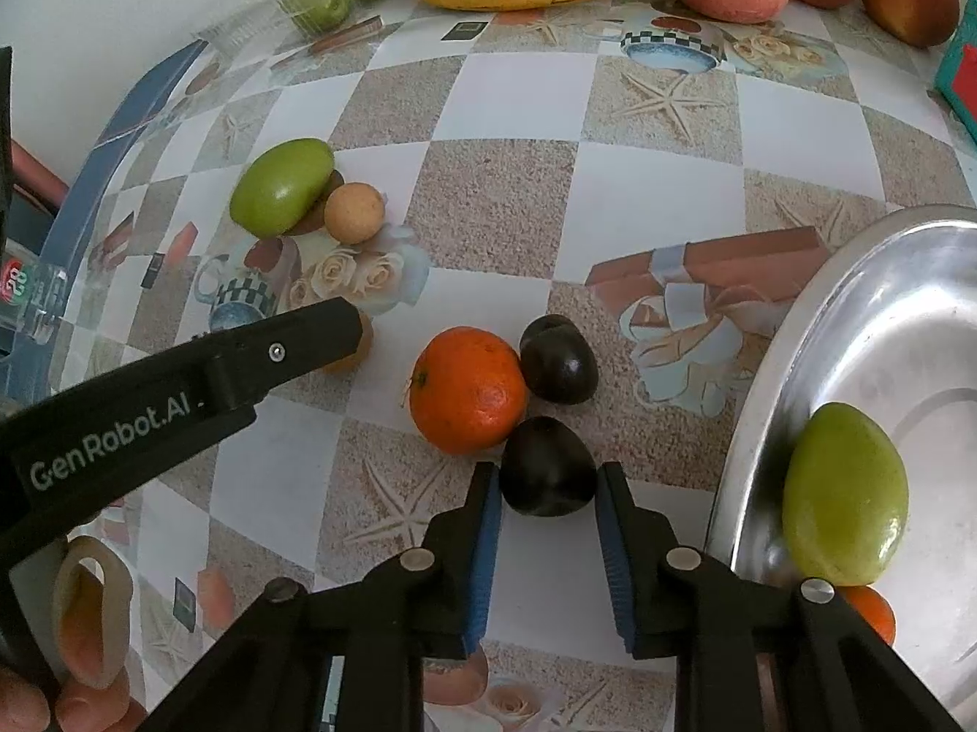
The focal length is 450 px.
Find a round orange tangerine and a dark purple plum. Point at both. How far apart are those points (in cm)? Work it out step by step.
Round orange tangerine: pixel (467, 389), depth ≈ 11.5 cm
Dark purple plum: pixel (547, 467), depth ≈ 11.5 cm
Offset in the image plane ≈ 2.9 cm
Depth offset = 11.5 - 11.5 = 0.0 cm
Distance = √(offset in the image plane² + depth offset²) = √(2.9² + 0.0²) = 2.9 cm
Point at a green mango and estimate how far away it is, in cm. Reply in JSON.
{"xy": [845, 494], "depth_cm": 9.1}
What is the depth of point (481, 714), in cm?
11.5
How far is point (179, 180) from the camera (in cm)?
21.7
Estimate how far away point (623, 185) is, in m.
0.16
